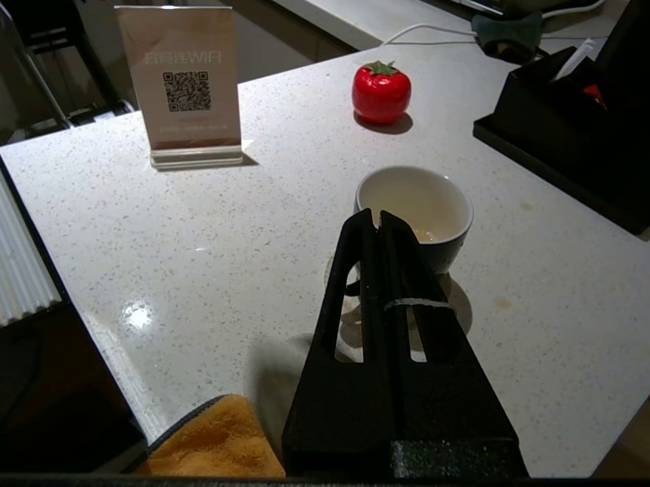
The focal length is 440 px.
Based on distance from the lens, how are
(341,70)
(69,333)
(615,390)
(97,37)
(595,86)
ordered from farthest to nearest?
(97,37) > (341,70) > (595,86) > (615,390) > (69,333)

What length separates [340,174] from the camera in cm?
51.4

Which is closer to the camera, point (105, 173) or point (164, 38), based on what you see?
point (164, 38)

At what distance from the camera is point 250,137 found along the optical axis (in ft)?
1.807

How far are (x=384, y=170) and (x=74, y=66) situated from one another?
1.571m

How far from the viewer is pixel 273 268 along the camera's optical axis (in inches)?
16.16

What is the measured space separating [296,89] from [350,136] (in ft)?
0.448

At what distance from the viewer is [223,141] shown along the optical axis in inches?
20.26

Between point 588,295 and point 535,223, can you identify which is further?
point 535,223

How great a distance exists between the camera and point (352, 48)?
2.859ft

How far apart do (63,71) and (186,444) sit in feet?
5.346

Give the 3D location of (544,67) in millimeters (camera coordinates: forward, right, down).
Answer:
(570, 290, -232)

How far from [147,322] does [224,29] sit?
28.3 centimetres

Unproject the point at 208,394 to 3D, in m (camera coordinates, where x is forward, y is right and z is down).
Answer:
(0.324, -0.085, 0.111)

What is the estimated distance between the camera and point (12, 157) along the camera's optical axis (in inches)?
19.22

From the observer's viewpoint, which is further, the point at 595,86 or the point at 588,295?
the point at 595,86

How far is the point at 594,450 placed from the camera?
1.023ft

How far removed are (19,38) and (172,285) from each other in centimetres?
111.4

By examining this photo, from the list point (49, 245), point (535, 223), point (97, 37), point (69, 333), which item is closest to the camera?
point (69, 333)

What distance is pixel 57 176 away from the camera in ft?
1.547

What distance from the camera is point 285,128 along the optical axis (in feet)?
1.875

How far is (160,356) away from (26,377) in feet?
0.481

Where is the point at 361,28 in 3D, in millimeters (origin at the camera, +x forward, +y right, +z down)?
(821, 69, -403)
